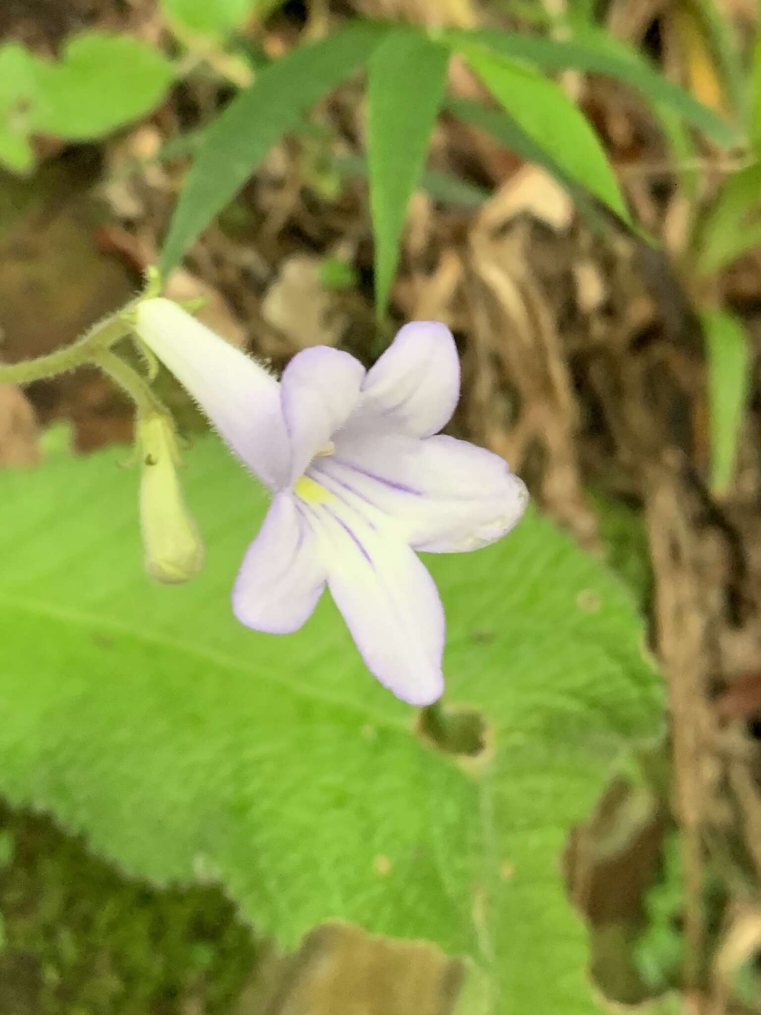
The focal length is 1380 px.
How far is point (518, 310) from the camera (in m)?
0.226
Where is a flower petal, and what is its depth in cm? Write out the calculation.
Location: (426, 487)
Endpoints: (314, 461), (521, 514)
Apparent span = √((521 − 314)² + (514 − 461)²) = 214 px
Physical span ≈ 2.0 cm
Distance from the camera = focal length × physical span / apparent span = 1380 × 2.0 / 214 = 12.9 cm
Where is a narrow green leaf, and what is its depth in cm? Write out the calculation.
Location: (602, 62)
Endpoints: (450, 31), (737, 133)
Apparent span = √((737 − 450)² + (133 − 31)²) = 305 px
Physical span ≈ 3.8 cm
Distance from the camera = focal length × physical span / apparent span = 1380 × 3.8 / 305 = 17.2 cm
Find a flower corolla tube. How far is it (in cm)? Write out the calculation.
Location: (348, 484)
Endpoints: (159, 299), (442, 688)
Apparent span = √((442 − 159)² + (688 − 299)²) = 481 px
Physical span ≈ 4.3 cm
Distance from the camera = focal length × physical span / apparent span = 1380 × 4.3 / 481 = 12.3 cm
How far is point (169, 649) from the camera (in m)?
0.158
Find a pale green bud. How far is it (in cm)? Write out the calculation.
Location: (164, 503)
Endpoints: (152, 412), (175, 583)
Apparent span = √((175 − 152)² + (583 − 412)²) = 173 px
Physical span ≈ 1.6 cm
Distance from the camera = focal length × physical span / apparent span = 1380 × 1.6 / 173 = 12.8 cm
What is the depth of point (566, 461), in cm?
22.4
